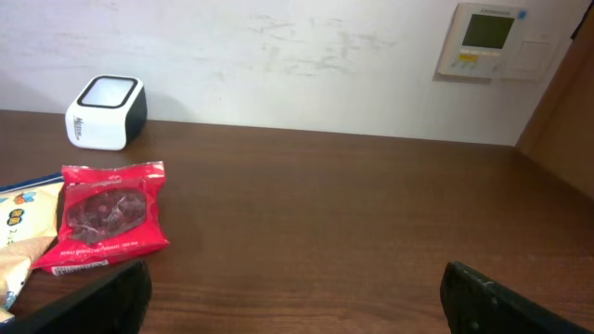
- Fingertips to the packet at column 109, row 232: how far (cm)?
- 26.8 cm.
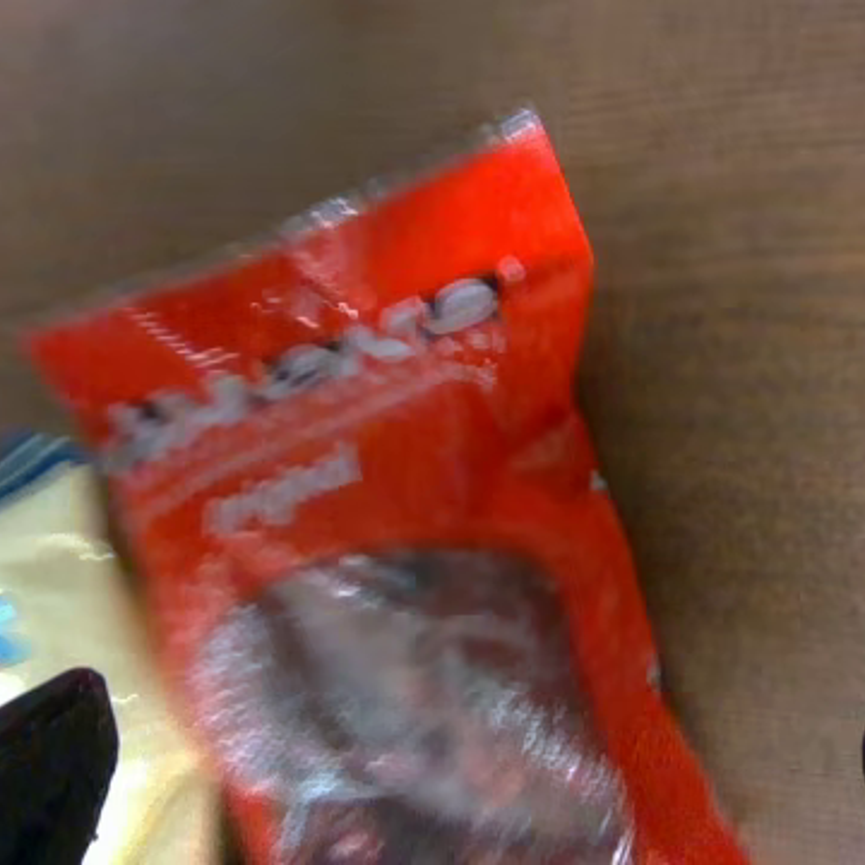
- Fingertips to the packet at column 318, row 392: how far (cm)?
- 7.0 cm.
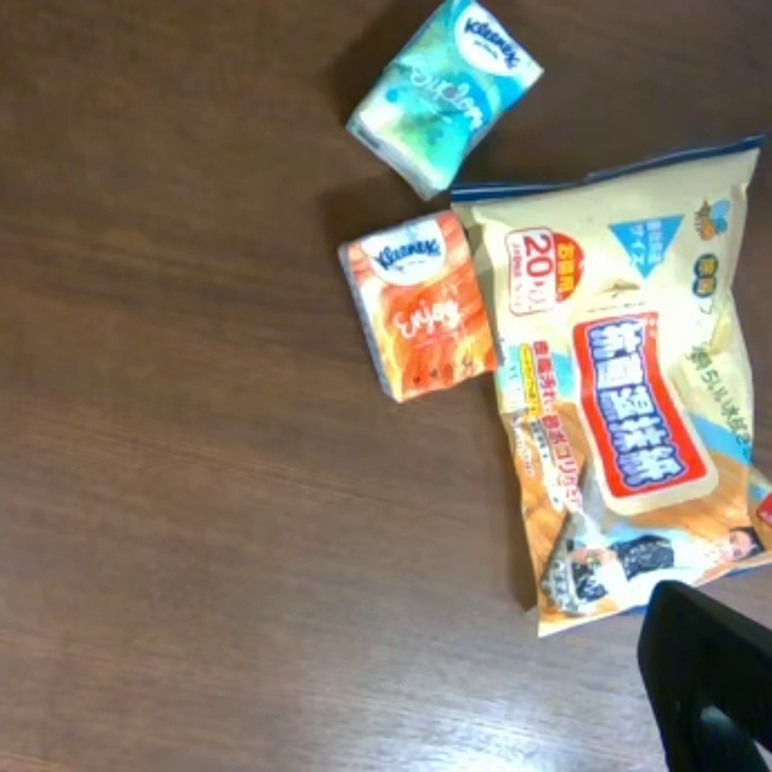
- Fingertips to the packet at column 460, row 72: how far (cm)?
- 28.5 cm.
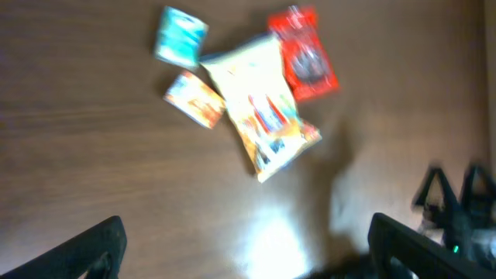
- Fingertips to the red snack packet: how far (cm)?
- 41.1 cm.
